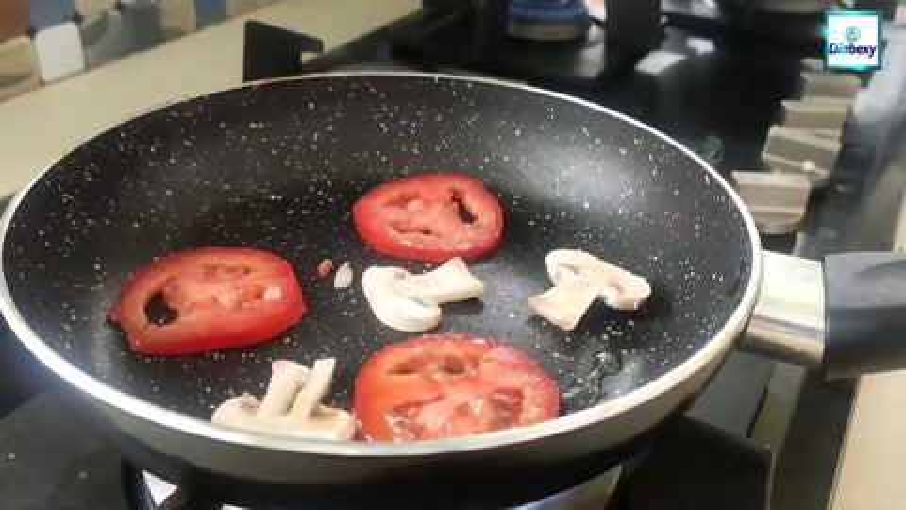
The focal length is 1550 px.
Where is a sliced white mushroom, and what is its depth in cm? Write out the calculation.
Pixel: (291, 405)
Endpoints: (214, 412), (346, 412)
Span in pixels = 346 - 214 = 132 px
Physical span ≈ 4.0 cm
Distance = focal length * physical span / span in pixels = 1550 * 4.0 / 132 = 47.0 cm
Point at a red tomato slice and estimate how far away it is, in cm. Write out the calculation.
Pixel: (450, 390)
Endpoints: (355, 393), (555, 384)
Span in pixels = sqrt((555 - 355)^2 + (393 - 384)^2) = 200 px
Physical span ≈ 6.0 cm
Distance = focal length * physical span / span in pixels = 1550 * 6.0 / 200 = 46.5 cm
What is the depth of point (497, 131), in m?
0.583
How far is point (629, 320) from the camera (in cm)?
51.9
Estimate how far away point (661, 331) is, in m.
0.511
